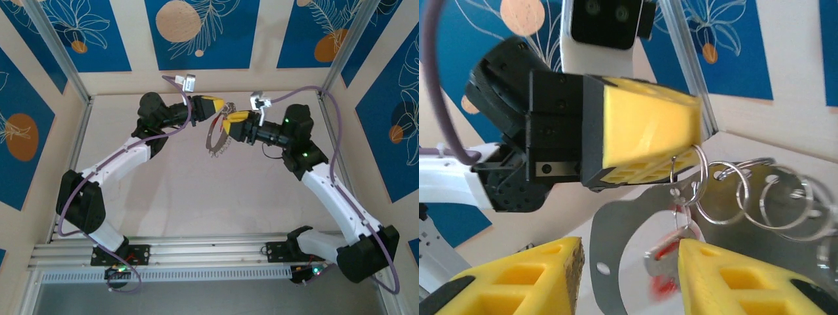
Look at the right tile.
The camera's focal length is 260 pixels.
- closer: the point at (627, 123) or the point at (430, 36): The point at (627, 123)
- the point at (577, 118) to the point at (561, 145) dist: 18 mm
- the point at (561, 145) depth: 153 mm
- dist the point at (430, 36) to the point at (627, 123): 117 mm
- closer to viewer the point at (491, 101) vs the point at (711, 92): The point at (491, 101)
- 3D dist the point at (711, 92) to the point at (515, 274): 865 mm
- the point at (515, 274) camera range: 72 mm
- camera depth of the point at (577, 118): 153 mm
